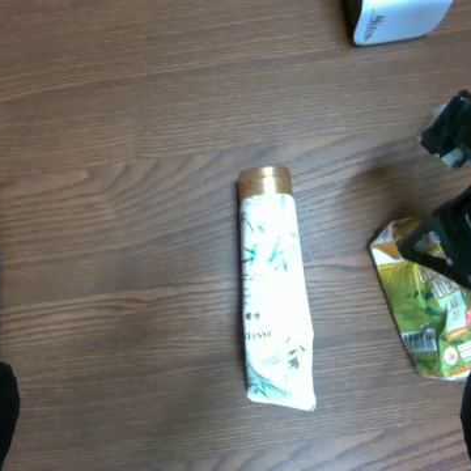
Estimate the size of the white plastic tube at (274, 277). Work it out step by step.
True span ≈ 20.2 cm
Endpoints: (267, 166), (283, 404)
Apparent span = √((283 − 267)² + (404 − 166)²) = 239 px
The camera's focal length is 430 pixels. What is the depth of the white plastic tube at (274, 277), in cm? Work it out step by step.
Depth = focal length × true span ÷ apparent span = 430 × 20.2 ÷ 239 = 36.3 cm
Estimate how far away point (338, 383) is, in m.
0.39
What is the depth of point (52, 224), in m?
0.40
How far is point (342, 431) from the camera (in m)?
0.39
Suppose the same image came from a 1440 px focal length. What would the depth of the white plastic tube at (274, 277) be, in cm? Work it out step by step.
Depth = focal length × true span ÷ apparent span = 1440 × 20.2 ÷ 239 = 121.7 cm
